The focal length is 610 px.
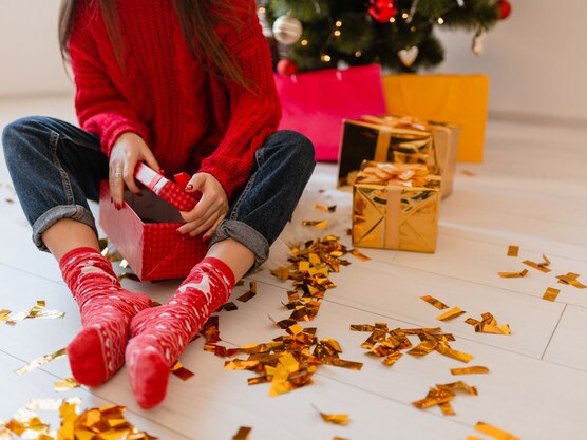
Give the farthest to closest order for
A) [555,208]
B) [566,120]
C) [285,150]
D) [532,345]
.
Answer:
[566,120] > [555,208] > [285,150] > [532,345]

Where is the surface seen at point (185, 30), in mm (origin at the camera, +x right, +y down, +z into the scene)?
(-188, -330, 1054)

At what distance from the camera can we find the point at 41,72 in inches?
103

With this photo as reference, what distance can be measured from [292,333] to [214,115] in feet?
1.61

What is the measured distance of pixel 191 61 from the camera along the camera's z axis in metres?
1.10

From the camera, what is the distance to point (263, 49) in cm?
109

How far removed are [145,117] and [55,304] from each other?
0.39m

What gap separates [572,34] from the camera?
6.95 feet

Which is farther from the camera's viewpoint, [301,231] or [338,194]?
[338,194]

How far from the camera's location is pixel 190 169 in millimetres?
1167

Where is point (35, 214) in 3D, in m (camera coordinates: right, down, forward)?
(-0.39, -0.01, 0.92)

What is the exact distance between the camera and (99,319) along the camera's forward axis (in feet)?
2.48

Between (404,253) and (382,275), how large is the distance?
11cm

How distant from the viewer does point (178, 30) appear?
3.53 feet

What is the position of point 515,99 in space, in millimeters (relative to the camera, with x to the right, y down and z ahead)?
(817, -443, 2259)

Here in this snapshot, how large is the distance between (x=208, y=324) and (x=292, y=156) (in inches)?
12.1

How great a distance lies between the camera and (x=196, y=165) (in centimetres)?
116

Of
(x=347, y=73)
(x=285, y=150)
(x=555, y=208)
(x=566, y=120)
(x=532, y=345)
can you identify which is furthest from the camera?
(x=566, y=120)

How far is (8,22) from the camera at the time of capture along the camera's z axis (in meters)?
2.48

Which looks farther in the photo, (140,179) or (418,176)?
(418,176)

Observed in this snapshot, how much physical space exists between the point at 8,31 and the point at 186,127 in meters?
1.77

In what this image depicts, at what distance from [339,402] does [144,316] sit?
28 centimetres

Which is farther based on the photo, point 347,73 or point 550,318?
point 347,73
